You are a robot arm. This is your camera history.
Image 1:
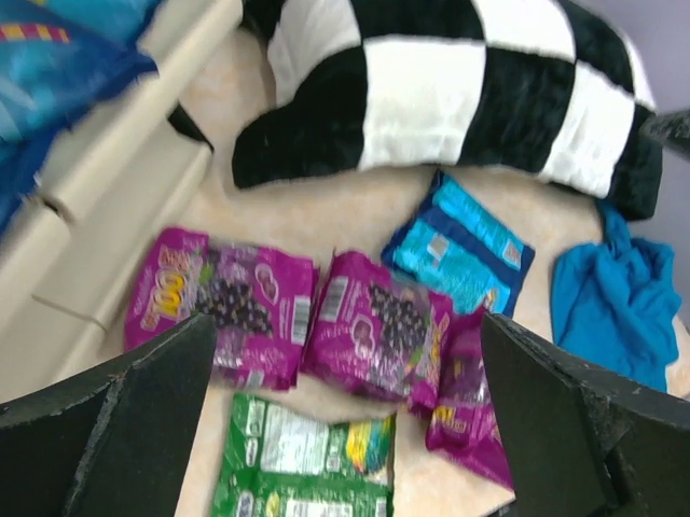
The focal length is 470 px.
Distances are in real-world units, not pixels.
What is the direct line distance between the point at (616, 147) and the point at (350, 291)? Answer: 18.8 in.
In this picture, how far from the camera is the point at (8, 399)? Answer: 14.3 in.
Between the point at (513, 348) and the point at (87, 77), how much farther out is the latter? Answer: 4.2 in.
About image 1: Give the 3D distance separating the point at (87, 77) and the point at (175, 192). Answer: 10.9 in.
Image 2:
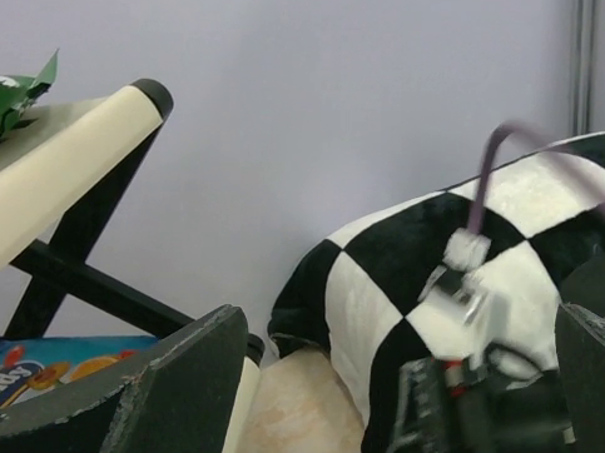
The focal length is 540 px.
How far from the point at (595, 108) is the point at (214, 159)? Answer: 25.7 in.
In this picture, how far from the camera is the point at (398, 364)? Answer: 19.0 in.
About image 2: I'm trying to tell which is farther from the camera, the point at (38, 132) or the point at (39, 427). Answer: The point at (38, 132).
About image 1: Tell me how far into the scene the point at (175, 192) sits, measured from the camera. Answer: 19.4 in.
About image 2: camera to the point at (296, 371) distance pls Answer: 28.0 in.
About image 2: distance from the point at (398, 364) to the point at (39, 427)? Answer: 17.2 in.
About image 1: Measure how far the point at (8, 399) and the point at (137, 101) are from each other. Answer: 10.3 in.
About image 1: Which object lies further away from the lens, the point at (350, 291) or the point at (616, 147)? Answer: The point at (616, 147).
